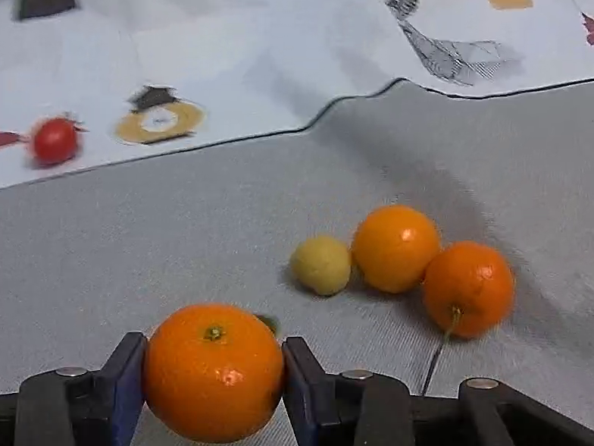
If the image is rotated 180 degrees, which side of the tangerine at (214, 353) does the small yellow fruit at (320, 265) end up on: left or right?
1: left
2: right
1
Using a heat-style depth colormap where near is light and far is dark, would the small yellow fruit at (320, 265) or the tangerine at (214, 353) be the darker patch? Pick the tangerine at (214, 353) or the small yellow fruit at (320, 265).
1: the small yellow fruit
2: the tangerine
1
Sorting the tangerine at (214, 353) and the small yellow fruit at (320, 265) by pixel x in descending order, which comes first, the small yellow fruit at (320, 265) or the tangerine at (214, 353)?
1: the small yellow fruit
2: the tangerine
1
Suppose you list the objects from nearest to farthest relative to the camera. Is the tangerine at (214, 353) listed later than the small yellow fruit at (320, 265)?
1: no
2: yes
1
